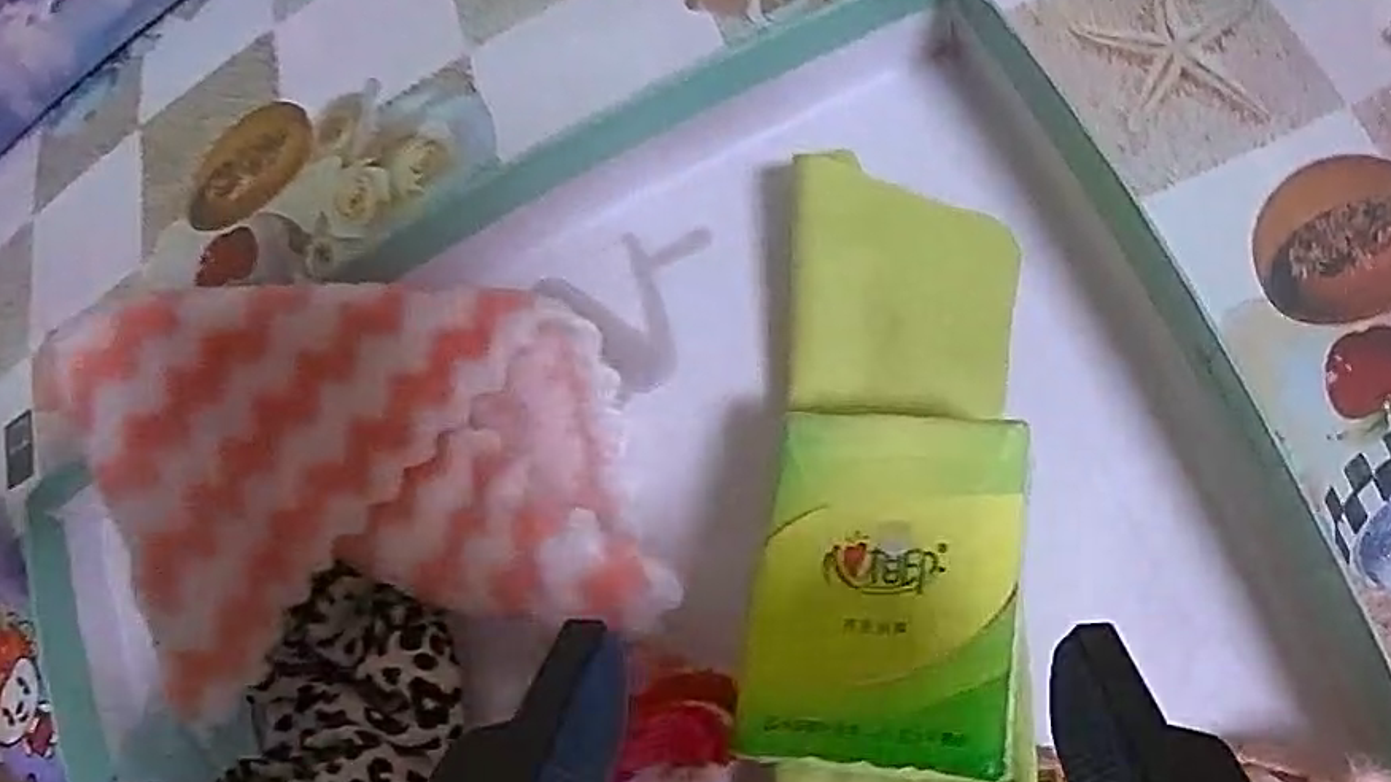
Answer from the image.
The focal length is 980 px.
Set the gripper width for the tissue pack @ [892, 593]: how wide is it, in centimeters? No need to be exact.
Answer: About 4 centimeters across.
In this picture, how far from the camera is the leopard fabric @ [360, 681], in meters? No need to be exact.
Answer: Looks like 0.18 meters.
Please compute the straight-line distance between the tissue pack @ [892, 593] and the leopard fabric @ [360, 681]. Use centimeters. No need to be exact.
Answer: Close to 12 centimeters.
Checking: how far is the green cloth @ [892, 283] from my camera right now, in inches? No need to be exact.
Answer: Somewhere near 8 inches.
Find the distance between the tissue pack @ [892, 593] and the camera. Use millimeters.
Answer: It's 161 millimeters away.
